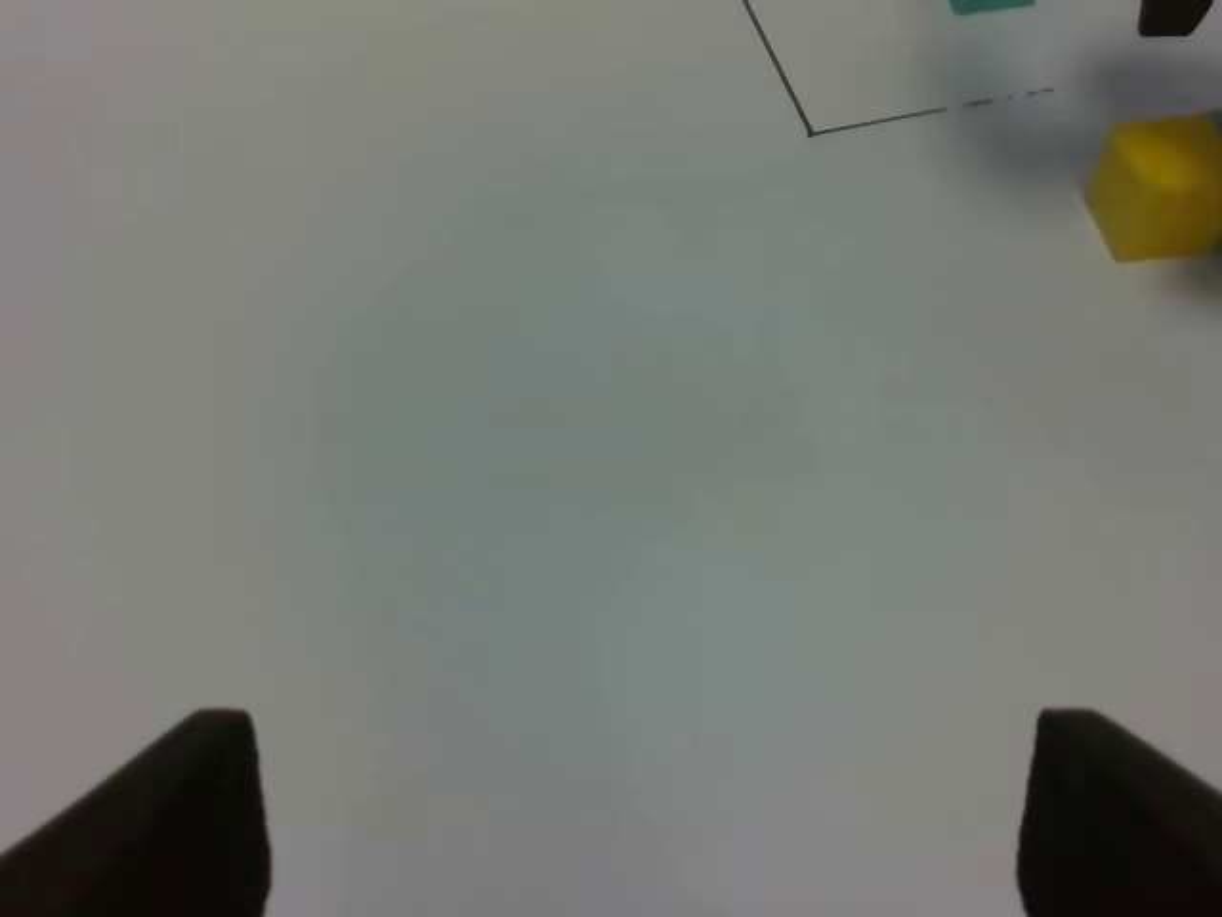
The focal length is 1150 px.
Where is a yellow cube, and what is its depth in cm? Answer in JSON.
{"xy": [1156, 186], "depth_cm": 46.7}
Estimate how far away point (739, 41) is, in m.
0.60
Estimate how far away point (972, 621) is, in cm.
38.0
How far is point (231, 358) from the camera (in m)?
0.46
